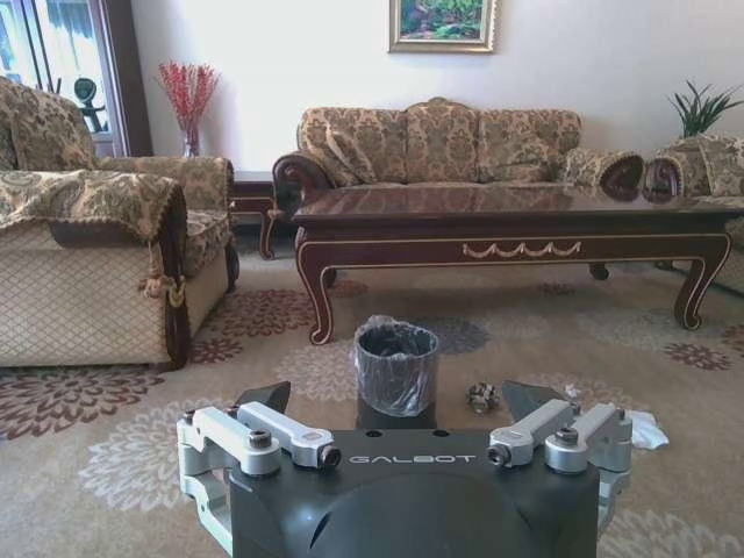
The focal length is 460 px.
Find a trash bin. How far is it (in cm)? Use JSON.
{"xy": [409, 395], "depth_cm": 112.8}
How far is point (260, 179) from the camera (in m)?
2.867
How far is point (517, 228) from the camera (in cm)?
168.8
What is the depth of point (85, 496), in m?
1.027
